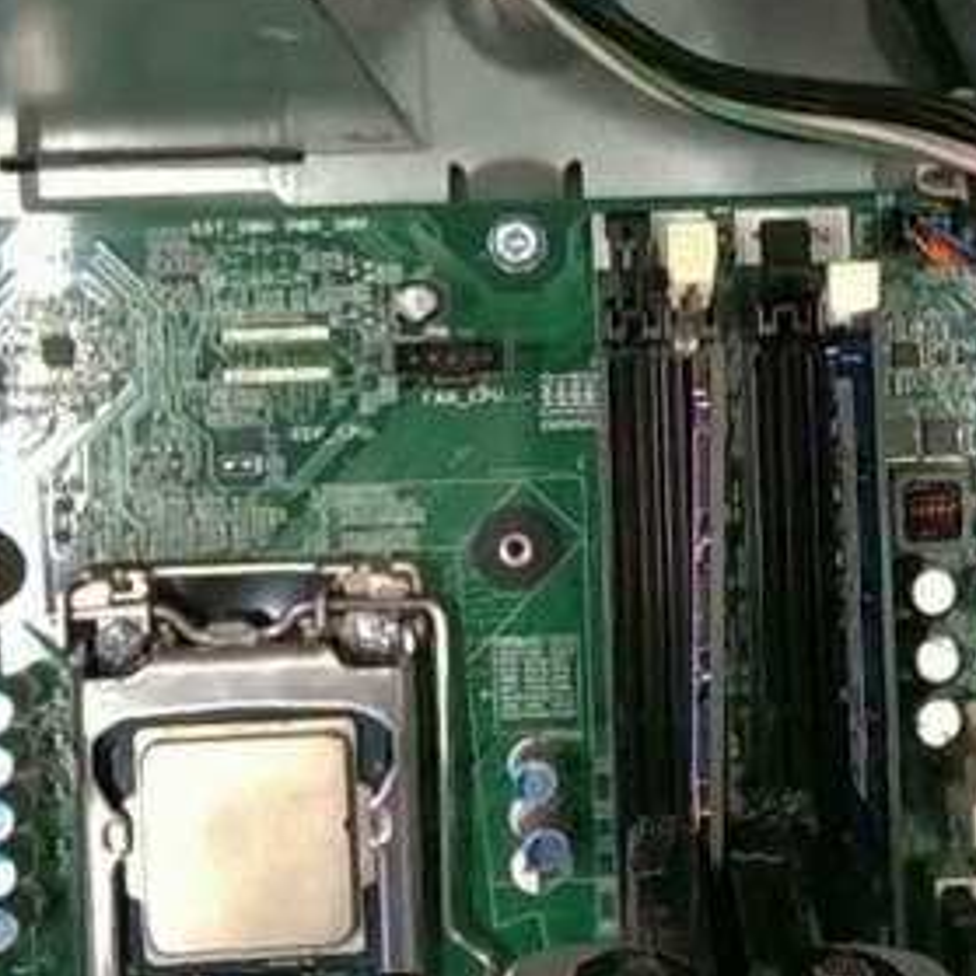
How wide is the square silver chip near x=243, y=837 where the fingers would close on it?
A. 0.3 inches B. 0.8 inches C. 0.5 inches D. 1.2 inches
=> D.
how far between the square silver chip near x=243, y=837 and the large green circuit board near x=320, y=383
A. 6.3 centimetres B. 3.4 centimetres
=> A.
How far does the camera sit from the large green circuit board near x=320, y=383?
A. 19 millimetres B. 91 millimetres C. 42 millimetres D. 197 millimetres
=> D.
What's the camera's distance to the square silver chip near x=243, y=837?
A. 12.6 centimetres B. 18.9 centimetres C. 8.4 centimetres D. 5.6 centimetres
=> B.
